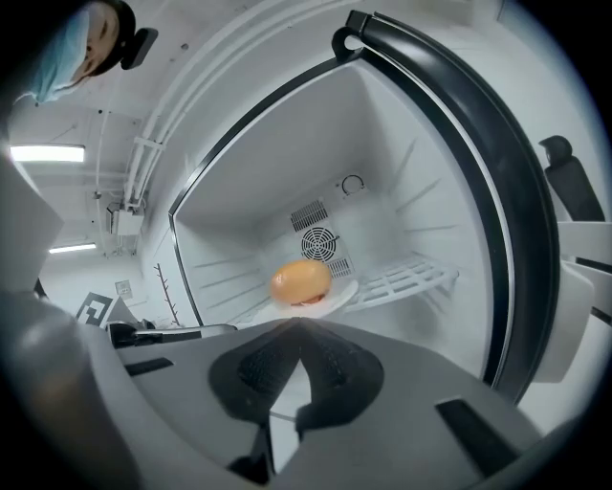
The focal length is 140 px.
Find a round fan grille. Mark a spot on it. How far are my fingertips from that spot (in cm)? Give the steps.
Where the fingertips would meet: pixel (294, 315), depth ≈ 10.7 cm
Round fan grille: pixel (317, 240), depth ≈ 32.6 cm
Forward = object depth - fingertip depth = 32.6 - 10.7 = 21.9 cm
Right of the fingertips ≈ 4.1 cm
Down from the fingertips ≈ -6.8 cm
Total distance = sqrt(forward^2 + right^2 + down^2) = sqrt(21.9^2 + 4.1^2 + (-6.8)^2) = 23.3 cm
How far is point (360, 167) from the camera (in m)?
0.27
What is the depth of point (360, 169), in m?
0.27
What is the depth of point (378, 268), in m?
0.26
